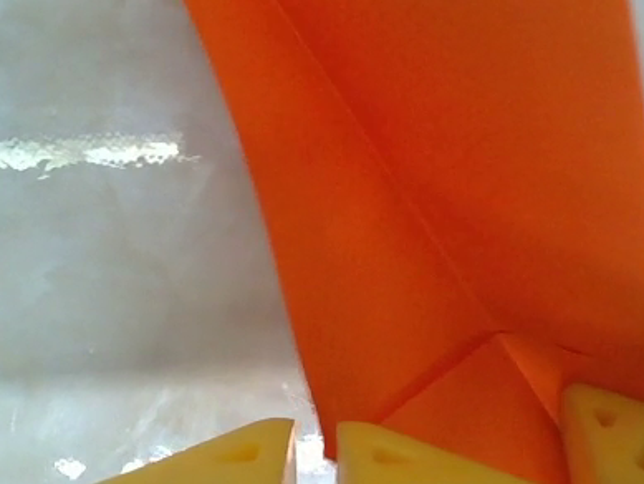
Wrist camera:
What's the range from the camera to the point at (209, 222)?

12.7 centimetres

what depth is the point at (239, 310) at

13.1 centimetres

From this vantage point, how far off is the point at (225, 275)?

13.0 centimetres

How far apart, point to point, are the point at (52, 150) and the point at (225, 275)?

4.1 centimetres

Need depth of the point at (159, 358) from the camera.

13.1 centimetres

How much distance lies between the point at (209, 222) and the point at (68, 471), point to point?

5.9 centimetres

Depth of the point at (169, 246) from the viewer?

12.7 centimetres

Could you check if the point at (68, 471) is closer to the camera than 20 centimetres?

yep

